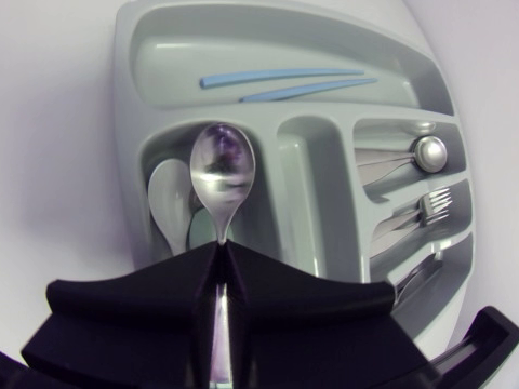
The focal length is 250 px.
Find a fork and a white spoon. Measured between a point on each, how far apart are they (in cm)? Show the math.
Fork: pixel (435, 202), depth: about 20.3 cm
White spoon: pixel (168, 200), depth: about 12.3 cm
Gap across the image: about 26.8 cm
Depth gap = 20.3 - 12.3 = 8.0 cm
Total distance = sqrt(gap across the image^2 + depth gap^2) = sqrt(26.8^2 + 8.0^2) = 28.0 cm
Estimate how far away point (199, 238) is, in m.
0.129
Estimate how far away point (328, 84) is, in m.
0.188
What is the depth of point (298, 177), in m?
0.151
